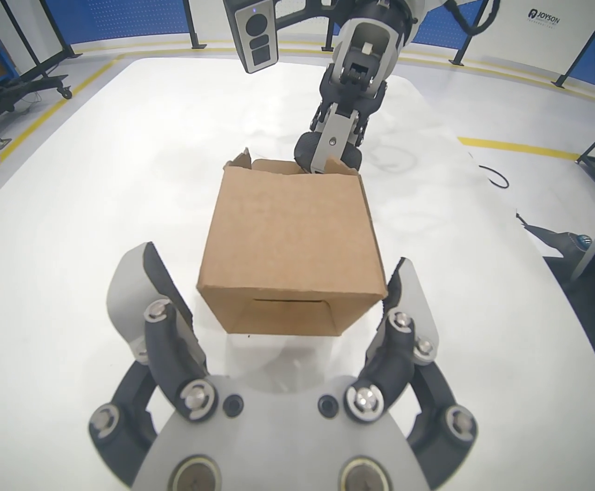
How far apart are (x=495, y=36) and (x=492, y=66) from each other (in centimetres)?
32.0

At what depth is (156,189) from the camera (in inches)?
9.02

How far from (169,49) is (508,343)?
11.356 feet

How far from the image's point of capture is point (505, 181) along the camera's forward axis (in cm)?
121.9

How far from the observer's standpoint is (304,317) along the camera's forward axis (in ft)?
0.397

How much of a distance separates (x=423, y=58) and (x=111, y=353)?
3.625 metres

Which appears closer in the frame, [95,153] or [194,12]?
[95,153]

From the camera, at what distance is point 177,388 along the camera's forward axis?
0.202 ft

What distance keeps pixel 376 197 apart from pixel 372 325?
14.3 cm

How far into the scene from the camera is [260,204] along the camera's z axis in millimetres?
116

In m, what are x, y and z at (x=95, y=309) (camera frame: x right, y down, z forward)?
(-0.139, 0.044, 0.157)

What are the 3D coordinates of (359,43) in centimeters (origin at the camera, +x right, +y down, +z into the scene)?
(5.7, -15.7, 16.0)

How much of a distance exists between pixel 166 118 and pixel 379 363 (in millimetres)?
385

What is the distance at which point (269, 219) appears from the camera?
109 millimetres

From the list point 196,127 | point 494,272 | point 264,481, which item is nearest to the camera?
point 264,481

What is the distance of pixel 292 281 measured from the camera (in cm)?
9.2

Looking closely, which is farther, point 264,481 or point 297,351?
point 297,351

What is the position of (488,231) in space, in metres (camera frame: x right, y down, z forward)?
(0.217, -0.019, 0.226)

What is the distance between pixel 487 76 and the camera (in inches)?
86.08

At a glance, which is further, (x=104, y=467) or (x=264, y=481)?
(x=104, y=467)

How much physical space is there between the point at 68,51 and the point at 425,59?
4113 millimetres

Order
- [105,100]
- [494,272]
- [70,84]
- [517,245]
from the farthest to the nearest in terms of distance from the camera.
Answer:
1. [70,84]
2. [105,100]
3. [517,245]
4. [494,272]

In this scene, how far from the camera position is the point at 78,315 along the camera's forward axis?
0.504ft
